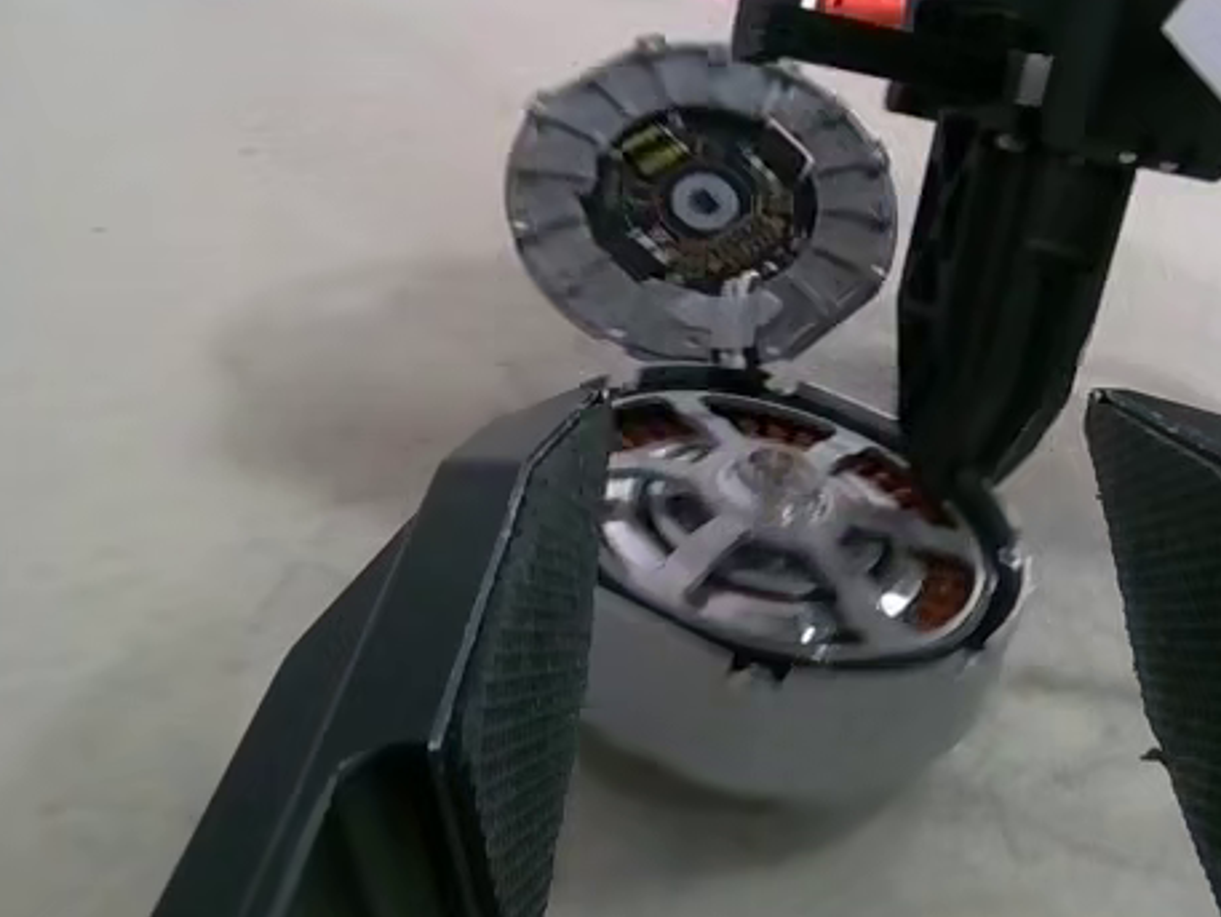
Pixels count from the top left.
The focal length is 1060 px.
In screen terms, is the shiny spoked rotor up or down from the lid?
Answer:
Down.
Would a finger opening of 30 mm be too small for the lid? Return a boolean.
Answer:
True
